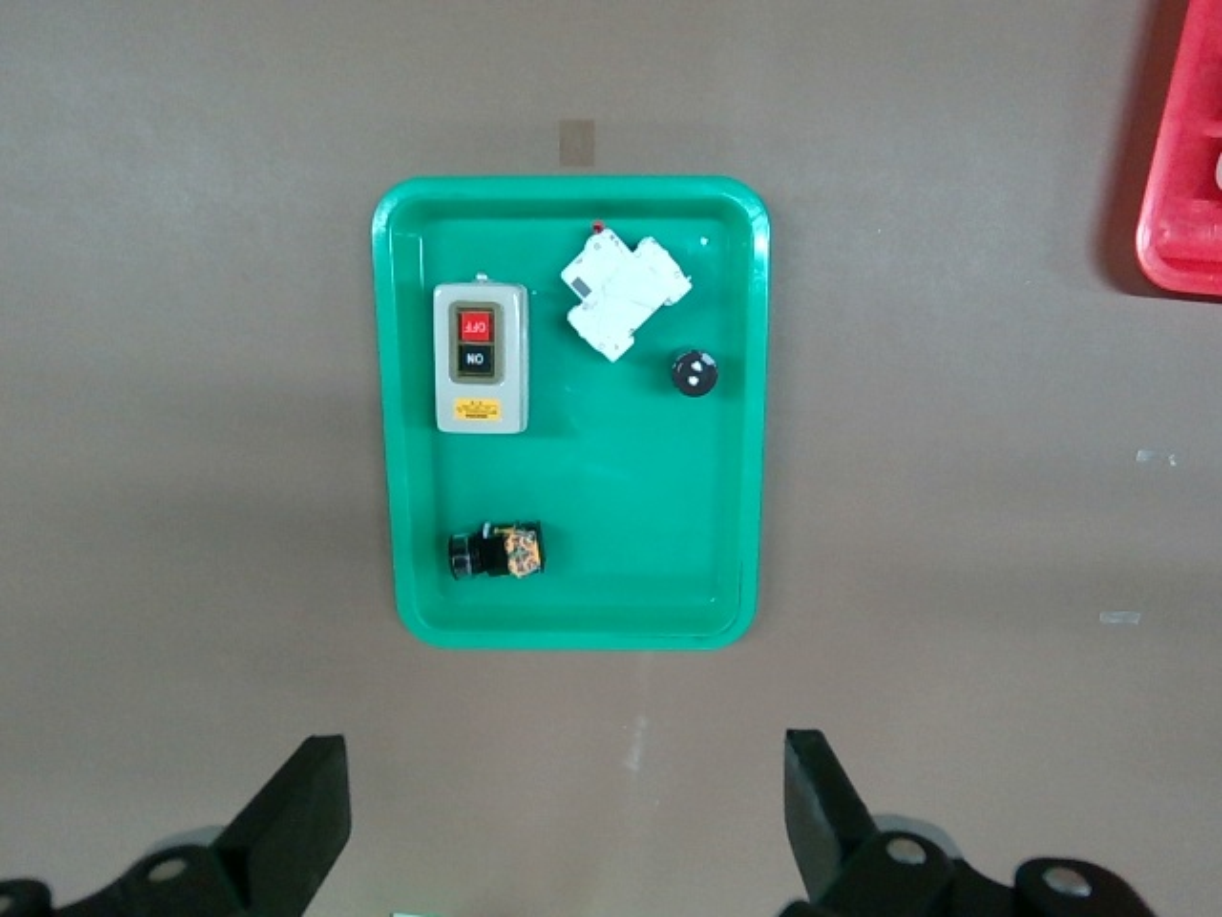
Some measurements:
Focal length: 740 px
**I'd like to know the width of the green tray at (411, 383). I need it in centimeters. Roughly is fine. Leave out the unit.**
26

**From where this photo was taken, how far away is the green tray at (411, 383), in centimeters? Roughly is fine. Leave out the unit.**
51

